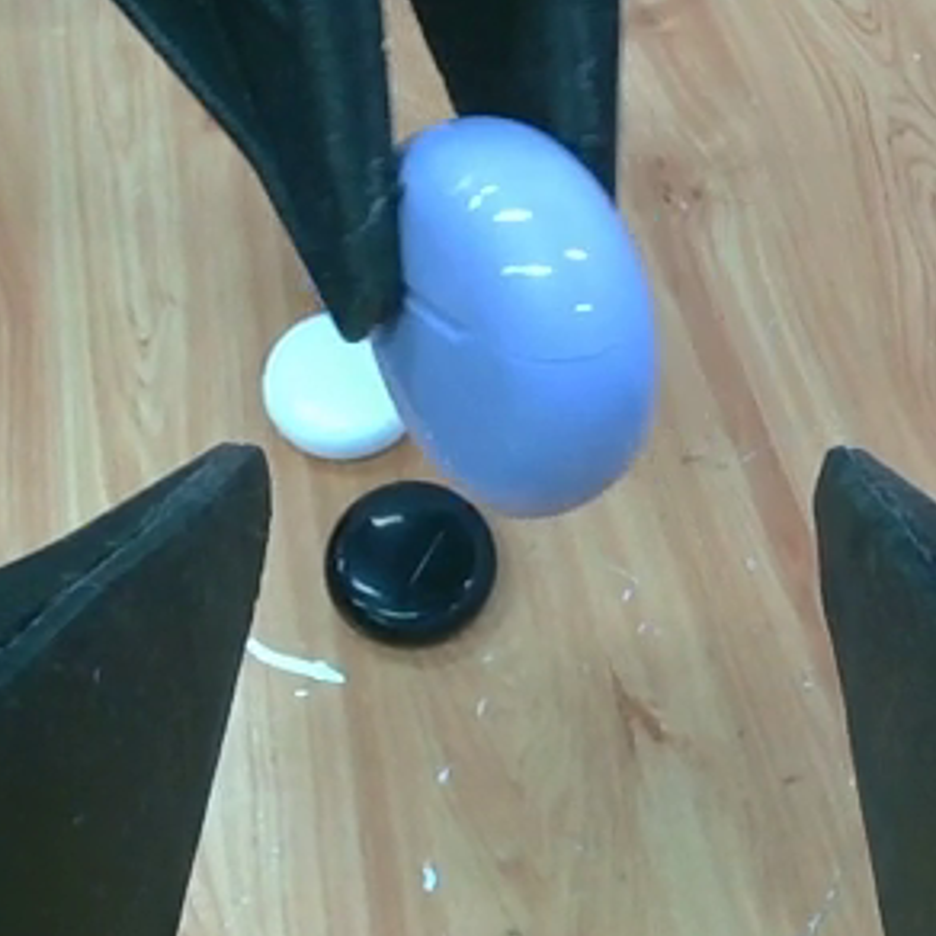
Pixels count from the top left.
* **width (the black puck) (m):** 0.048
